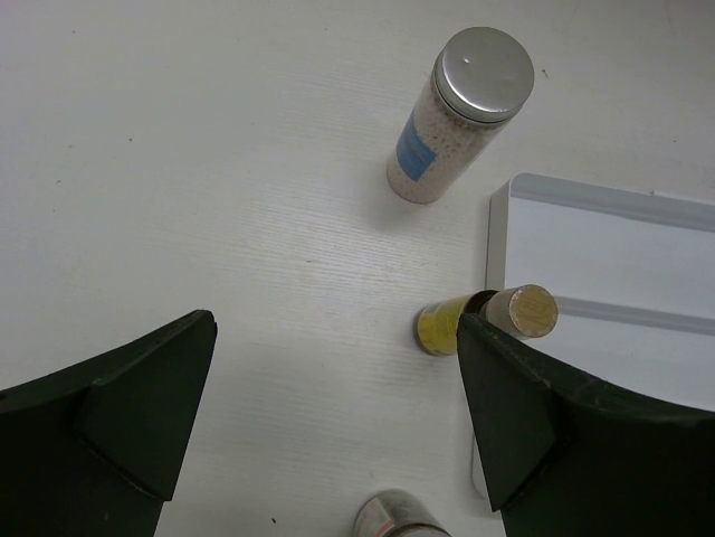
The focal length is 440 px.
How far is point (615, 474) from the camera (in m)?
0.061
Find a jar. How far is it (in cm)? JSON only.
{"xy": [480, 83], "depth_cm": 24.9}
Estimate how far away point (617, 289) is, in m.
0.397
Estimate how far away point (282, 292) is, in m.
0.361
